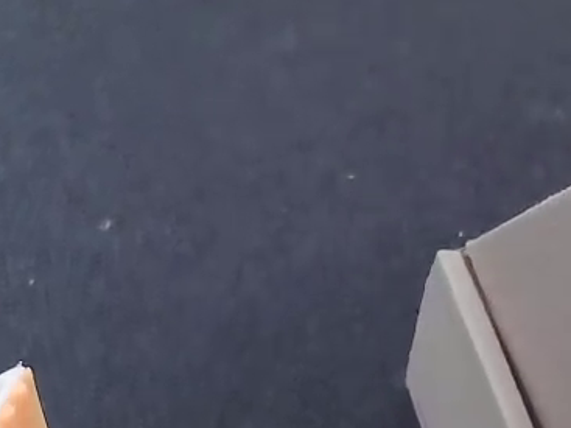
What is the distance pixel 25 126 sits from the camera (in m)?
0.35

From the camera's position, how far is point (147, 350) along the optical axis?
0.29 m

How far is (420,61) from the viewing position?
36.6 centimetres

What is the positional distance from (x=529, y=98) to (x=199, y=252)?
0.15m

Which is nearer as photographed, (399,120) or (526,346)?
(526,346)

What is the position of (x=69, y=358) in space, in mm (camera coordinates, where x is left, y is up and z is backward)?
(77, -50, -289)

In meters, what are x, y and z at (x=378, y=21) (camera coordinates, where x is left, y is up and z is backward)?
(-0.041, 0.088, -0.379)

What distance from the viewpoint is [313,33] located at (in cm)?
37.5

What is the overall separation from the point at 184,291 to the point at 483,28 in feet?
0.60

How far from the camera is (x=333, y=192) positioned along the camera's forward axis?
0.33 metres

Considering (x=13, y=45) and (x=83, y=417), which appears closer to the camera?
(x=83, y=417)

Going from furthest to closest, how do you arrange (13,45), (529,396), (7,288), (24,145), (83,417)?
(13,45) > (24,145) > (7,288) > (83,417) > (529,396)

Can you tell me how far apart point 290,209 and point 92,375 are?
9.7 centimetres

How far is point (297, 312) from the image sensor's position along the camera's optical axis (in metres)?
0.30

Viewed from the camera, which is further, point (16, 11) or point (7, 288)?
point (16, 11)

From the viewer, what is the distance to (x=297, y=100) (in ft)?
1.16

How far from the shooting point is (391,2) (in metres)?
0.39

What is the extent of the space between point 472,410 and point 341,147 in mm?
152

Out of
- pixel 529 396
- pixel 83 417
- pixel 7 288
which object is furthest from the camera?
pixel 7 288

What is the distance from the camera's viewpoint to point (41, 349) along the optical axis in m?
0.29

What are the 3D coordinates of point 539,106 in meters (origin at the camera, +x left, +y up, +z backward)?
(-0.107, 0.047, -0.352)

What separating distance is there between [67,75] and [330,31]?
0.390 ft
